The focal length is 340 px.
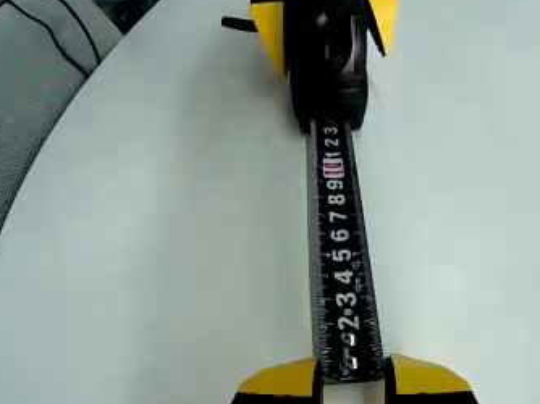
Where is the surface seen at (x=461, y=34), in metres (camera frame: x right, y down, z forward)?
(0.175, -0.165, 0.262)

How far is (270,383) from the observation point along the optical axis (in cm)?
8.8

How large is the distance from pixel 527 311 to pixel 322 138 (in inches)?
5.32

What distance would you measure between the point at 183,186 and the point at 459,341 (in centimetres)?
17.2

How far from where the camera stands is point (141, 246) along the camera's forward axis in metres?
0.19

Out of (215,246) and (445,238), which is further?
(215,246)

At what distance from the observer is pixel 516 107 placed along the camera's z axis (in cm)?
19.0

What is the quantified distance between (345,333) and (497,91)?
0.695 feet

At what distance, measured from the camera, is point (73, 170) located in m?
0.25

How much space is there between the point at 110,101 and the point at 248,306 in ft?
0.85

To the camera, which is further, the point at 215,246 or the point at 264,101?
the point at 264,101

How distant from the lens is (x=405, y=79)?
8.97 inches

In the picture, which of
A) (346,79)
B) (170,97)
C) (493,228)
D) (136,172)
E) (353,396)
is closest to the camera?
(353,396)

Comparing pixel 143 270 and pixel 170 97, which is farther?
pixel 170 97

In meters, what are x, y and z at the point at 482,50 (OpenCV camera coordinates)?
(0.182, -0.139, 0.240)

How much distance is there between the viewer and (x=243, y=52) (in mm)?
299

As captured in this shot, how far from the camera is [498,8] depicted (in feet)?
0.97

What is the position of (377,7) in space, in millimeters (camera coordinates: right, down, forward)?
(59, -120, 178)

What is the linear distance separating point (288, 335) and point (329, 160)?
8.5cm

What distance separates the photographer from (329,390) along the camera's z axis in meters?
0.12

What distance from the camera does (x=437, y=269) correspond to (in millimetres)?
140

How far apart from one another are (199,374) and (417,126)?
0.18m

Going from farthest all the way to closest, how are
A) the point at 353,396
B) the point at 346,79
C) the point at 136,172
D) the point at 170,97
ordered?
the point at 170,97 > the point at 136,172 > the point at 346,79 > the point at 353,396
